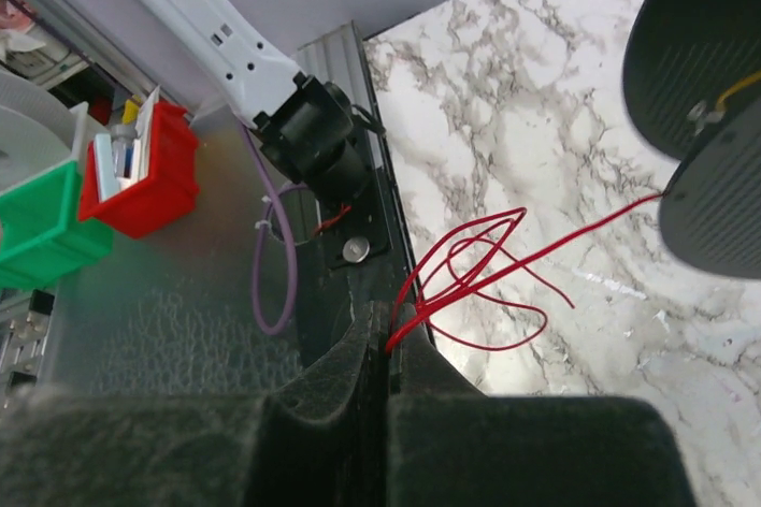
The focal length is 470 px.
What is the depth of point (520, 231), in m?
0.425
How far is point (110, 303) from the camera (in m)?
0.594
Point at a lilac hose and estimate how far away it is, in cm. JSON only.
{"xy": [291, 273], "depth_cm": 39.1}
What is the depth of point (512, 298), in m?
0.401
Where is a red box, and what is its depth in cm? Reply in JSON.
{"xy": [155, 201], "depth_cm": 58.0}
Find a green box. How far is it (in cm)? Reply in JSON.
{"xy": [51, 244], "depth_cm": 58.8}
